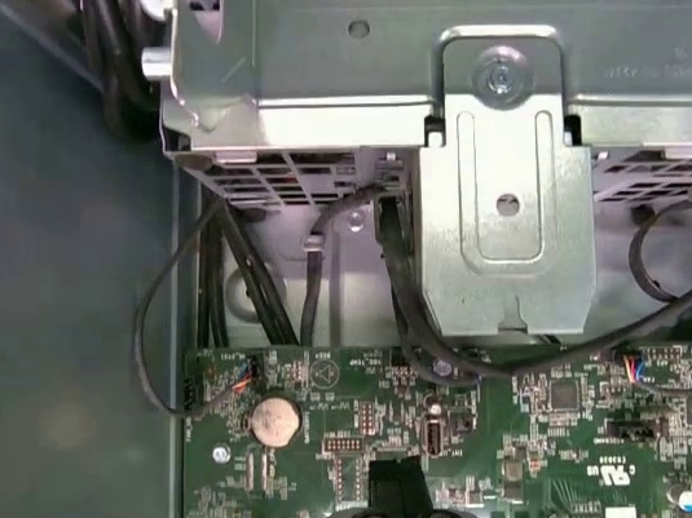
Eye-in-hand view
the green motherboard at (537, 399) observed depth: 21.4 centimeters
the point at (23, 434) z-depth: 12.4 centimeters
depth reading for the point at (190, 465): 21.8 centimeters
